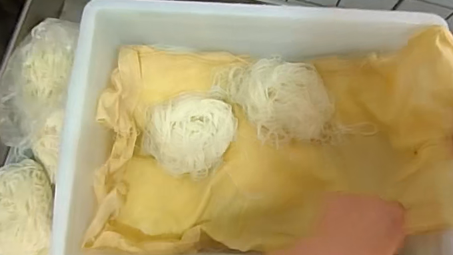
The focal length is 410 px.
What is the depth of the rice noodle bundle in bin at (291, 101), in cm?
53.7
